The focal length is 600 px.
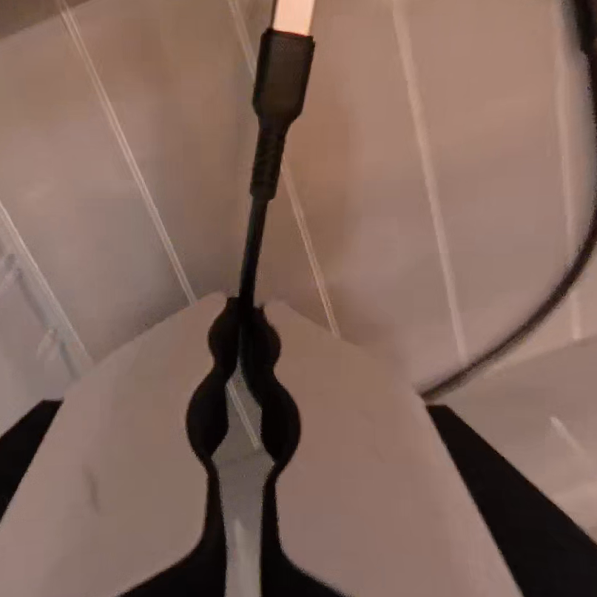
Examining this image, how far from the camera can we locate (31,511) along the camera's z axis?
71mm

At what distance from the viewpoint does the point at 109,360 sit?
0.10 metres

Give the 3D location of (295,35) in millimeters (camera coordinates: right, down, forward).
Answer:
(-2, -47, 114)

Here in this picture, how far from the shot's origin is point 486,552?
0.07 m

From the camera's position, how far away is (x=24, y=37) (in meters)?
0.13

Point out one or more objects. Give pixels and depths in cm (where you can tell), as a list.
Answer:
- small metal plug [293,12]: 11.4 cm
- thin black usb cable [261,175]

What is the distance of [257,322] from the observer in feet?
0.39

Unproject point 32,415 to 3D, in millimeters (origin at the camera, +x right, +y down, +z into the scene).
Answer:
(-41, 18, 87)

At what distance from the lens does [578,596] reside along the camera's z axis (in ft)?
0.22

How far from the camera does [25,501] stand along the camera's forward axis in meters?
0.07

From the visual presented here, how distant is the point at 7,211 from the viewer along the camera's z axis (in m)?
0.14
